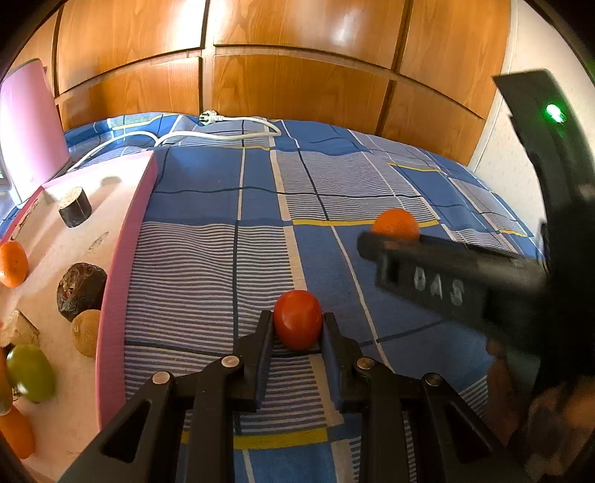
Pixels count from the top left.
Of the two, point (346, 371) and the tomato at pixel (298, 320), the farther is the tomato at pixel (298, 320).
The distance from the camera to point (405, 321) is 129 millimeters.
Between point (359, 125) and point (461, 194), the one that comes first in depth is point (461, 194).
